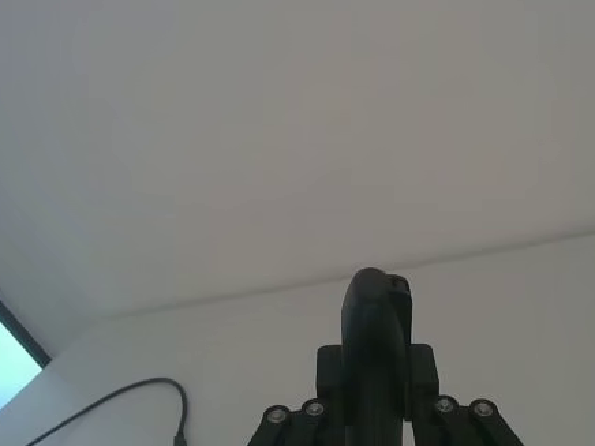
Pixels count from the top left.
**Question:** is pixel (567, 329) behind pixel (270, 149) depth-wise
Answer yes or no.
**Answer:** No.

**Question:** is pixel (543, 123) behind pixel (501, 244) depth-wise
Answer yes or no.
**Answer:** No.

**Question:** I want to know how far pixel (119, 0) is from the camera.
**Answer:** It's about 53 cm away.

